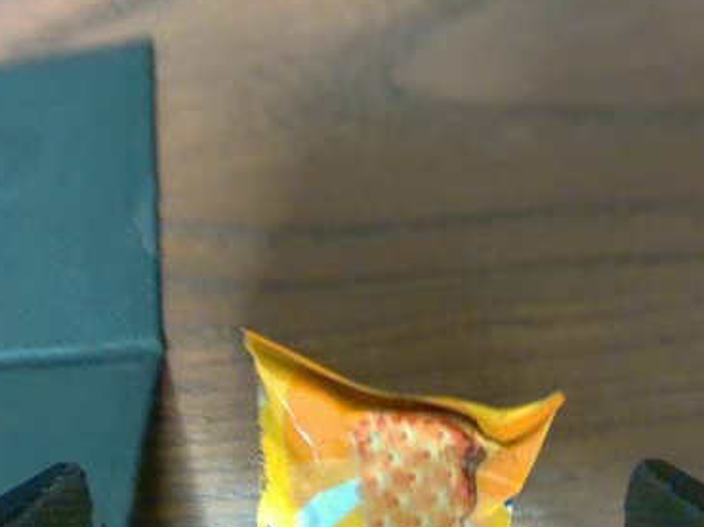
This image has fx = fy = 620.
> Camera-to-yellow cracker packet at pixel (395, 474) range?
10.9 centimetres.
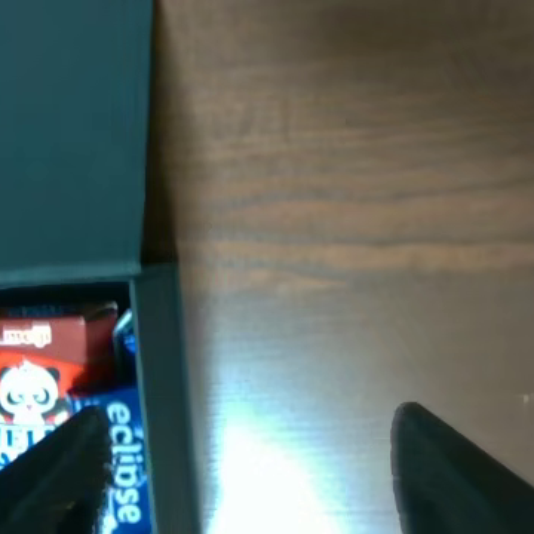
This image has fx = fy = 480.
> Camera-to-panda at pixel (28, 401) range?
24.2 centimetres.
